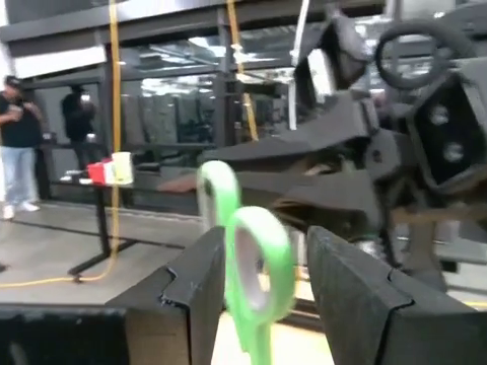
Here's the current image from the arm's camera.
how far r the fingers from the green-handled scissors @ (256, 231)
Roughly 7 mm.
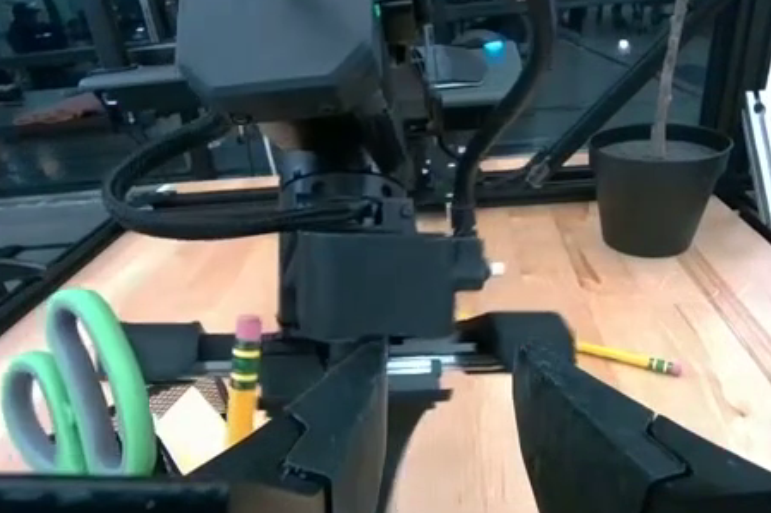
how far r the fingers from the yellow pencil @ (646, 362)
Roughly 323 mm.
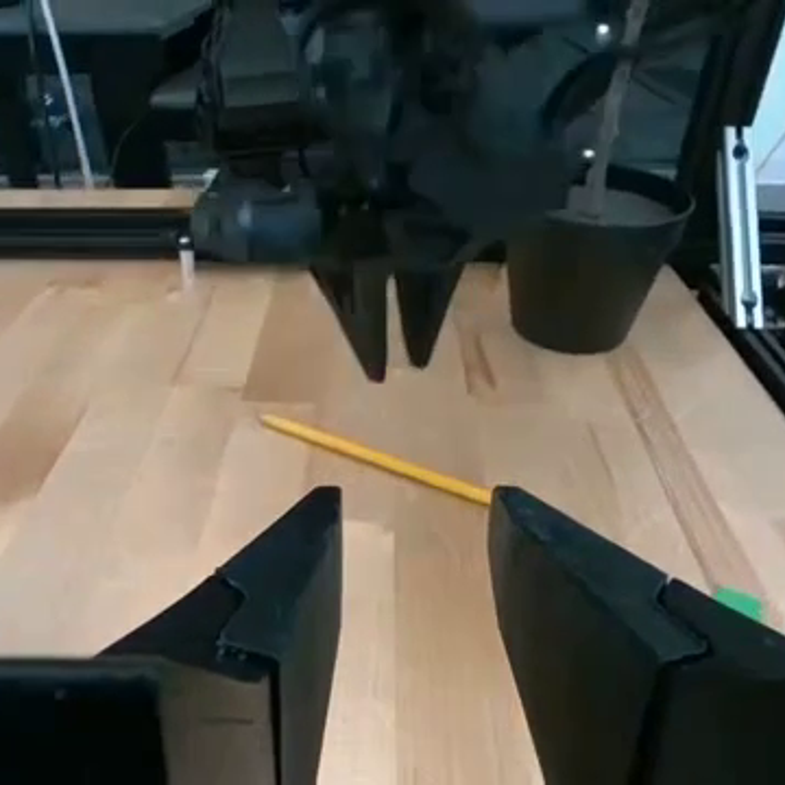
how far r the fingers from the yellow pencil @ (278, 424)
Roughly 316 mm.
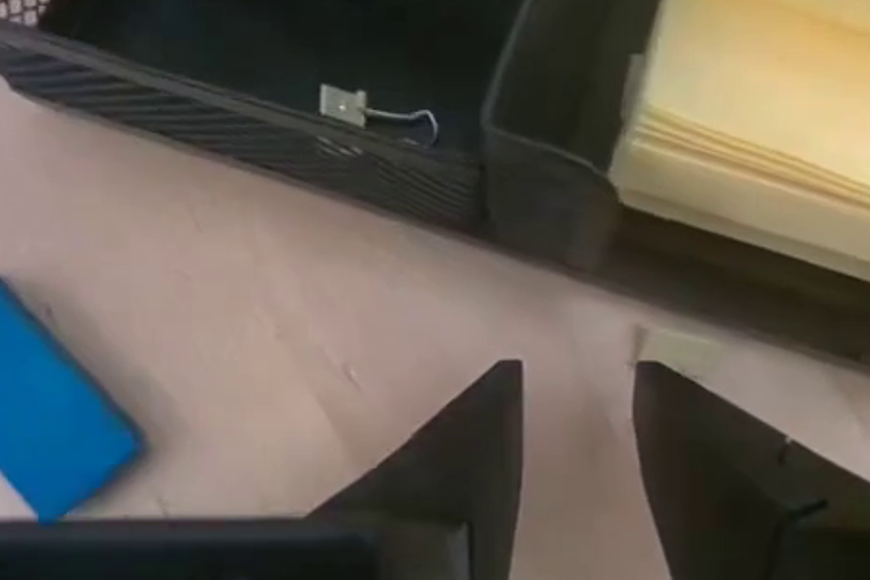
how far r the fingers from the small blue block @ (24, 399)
Roughly 104 mm.
